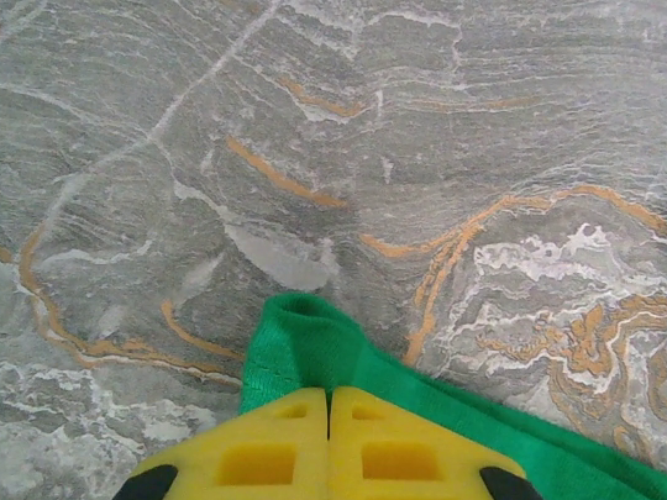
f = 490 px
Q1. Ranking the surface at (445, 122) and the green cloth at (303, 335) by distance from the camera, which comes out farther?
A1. In terms of distance to the camera, between the surface at (445, 122) and the green cloth at (303, 335) the larger belongs to the surface at (445, 122).

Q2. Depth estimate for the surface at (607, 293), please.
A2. From the lens, the surface at (607, 293) is about 12.0 centimetres away.

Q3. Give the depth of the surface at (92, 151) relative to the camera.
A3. The distance between the lens and the surface at (92, 151) is 11.1 centimetres.

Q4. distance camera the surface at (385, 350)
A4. The surface at (385, 350) sits 11.7 centimetres from the camera.

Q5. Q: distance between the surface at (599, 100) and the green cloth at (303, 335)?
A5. Straight-line distance, the surface at (599, 100) to the green cloth at (303, 335): 9.3 centimetres.

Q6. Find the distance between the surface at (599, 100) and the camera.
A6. From the viewpoint of this photo, the surface at (599, 100) is 12.0 centimetres away.

